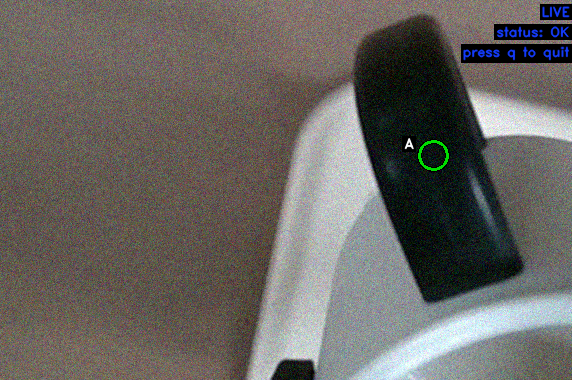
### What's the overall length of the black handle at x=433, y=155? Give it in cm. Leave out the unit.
4.3

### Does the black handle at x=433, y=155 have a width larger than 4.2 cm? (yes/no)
no

